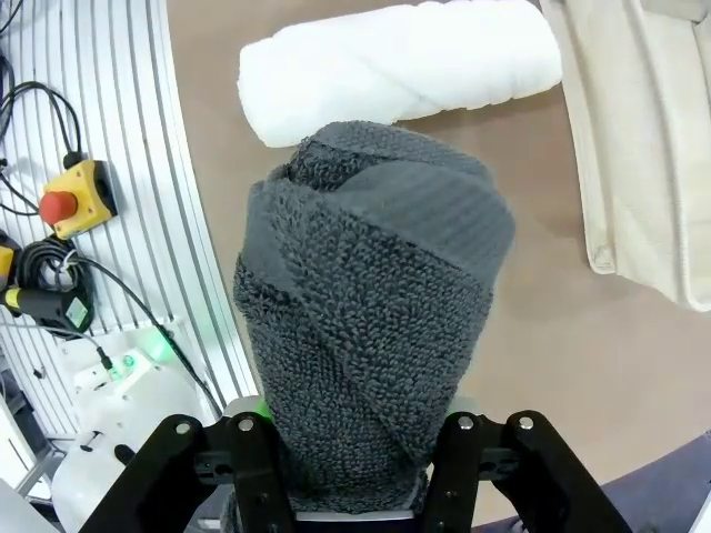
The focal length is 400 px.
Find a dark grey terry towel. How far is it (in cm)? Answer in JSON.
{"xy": [381, 232], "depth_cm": 8.0}
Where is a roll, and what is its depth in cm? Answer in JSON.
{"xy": [393, 63], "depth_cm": 21.6}
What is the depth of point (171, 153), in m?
0.435
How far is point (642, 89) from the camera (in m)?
0.192
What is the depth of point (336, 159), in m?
0.093
